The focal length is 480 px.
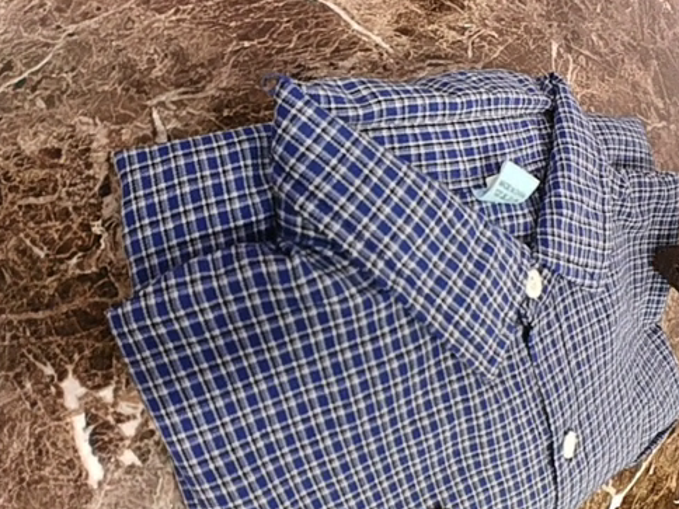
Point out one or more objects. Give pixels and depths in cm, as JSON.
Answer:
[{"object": "small white buttons", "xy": [533, 282], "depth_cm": 18.3}, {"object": "pale blue neck label", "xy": [509, 189], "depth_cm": 17.4}]

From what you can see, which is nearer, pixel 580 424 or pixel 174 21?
pixel 174 21

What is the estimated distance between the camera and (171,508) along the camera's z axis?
0.478 ft

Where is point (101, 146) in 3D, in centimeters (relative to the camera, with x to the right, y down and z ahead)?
(-7.9, -3.6, 14.5)

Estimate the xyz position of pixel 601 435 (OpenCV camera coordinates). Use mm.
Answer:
(128, 88, 200)

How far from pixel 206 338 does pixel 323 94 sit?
82 mm

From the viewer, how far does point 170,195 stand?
0.460ft

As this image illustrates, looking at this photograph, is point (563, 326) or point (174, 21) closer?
point (174, 21)

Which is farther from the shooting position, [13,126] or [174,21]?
[174,21]

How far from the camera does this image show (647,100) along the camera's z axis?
12.66 inches

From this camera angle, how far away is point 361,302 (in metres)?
0.150

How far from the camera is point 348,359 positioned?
5.83 inches

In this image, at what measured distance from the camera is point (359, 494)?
0.146 m

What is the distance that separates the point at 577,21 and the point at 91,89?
0.303 m

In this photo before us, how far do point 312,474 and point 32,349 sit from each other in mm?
98

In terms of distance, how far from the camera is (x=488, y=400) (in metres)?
0.169

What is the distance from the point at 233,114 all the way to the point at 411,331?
9.9cm

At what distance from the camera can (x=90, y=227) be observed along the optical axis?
14.2 centimetres
